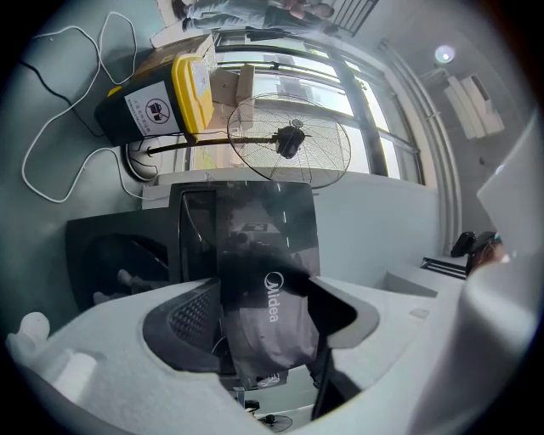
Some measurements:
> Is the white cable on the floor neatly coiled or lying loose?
The white cable is lying loose on the floor.
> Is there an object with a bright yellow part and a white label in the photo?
Yes, there is an object with a bright yellow part and a white label.
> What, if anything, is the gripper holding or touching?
The gripper's jaws are in front of a glossy dark appliance, but it is not clear whether they are touching it.
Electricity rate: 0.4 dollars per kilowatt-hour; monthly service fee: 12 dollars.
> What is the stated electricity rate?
The stated electricity rate is 0.4 dollars per kilowatt-hour.
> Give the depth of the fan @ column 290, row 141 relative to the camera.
0.77 metres
